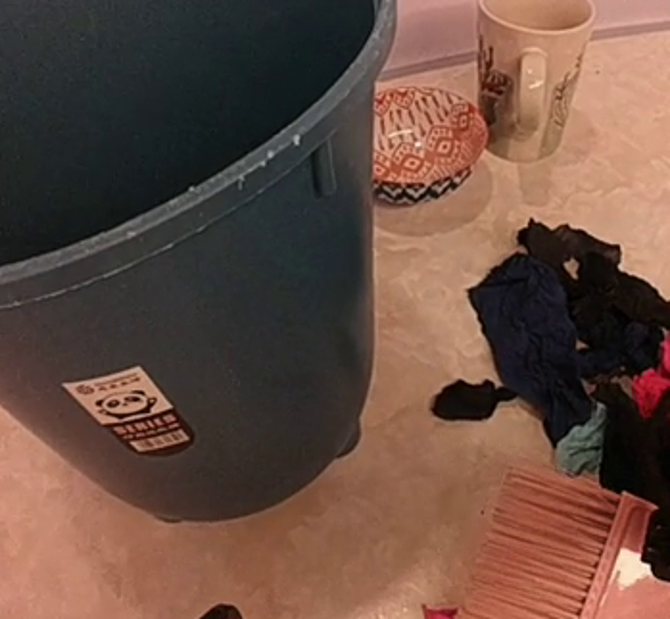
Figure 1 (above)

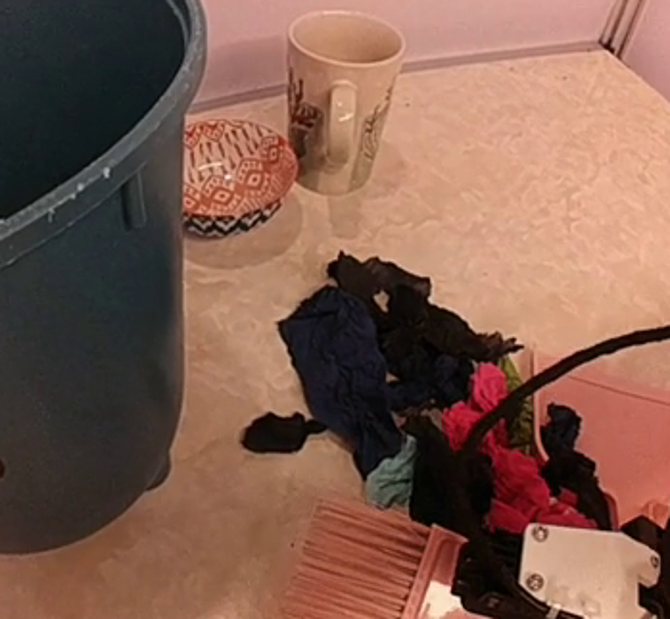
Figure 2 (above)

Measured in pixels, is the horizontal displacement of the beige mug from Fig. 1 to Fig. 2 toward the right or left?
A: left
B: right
A
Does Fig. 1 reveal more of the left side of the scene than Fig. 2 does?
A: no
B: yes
B
